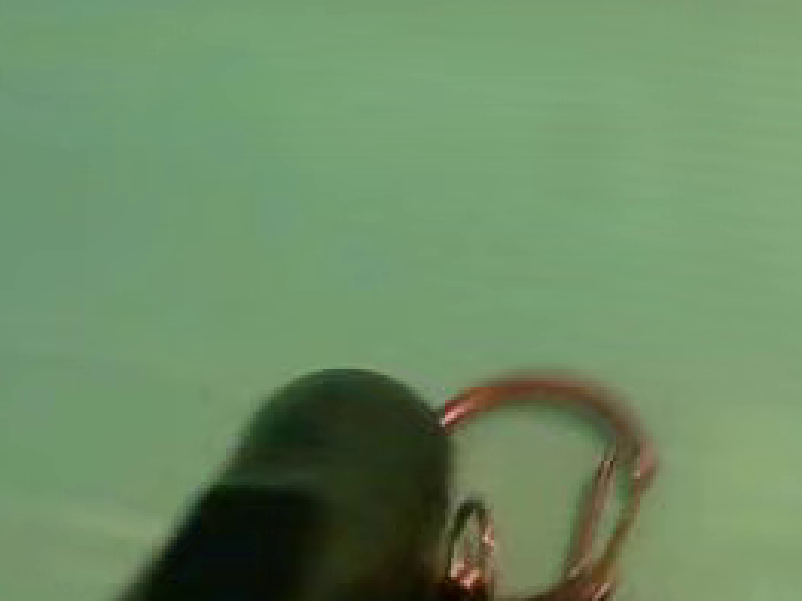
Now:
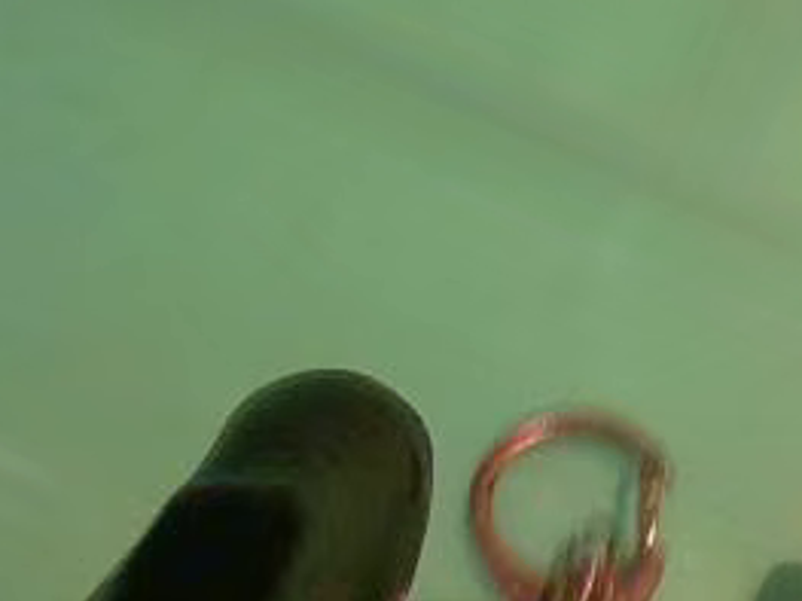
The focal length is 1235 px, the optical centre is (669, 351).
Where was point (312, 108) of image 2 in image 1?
[215, 13]
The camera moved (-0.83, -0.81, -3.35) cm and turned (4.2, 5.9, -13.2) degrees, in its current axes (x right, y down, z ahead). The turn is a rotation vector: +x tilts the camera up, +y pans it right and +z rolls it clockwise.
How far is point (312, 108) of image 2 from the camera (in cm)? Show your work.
In image 1: (215, 13)
Lens distortion: small
With the camera's turn undone = (215, 13) rotated by (-4.2, -5.9, 13.2) degrees = (159, -14)
Parallax in x = 159 - 312 = -153 px
Pixels from centre = 159 - 669 = -510 px
Depth = (focal length * move right - pixels from centre * move ahead) / parallax = (1235 * (-0.83) - (-510) * (-3.35)) / (-153) = (-1025.05 - 1708.5) / (-153) = -2733.55 / (-153) = 17.9 cm
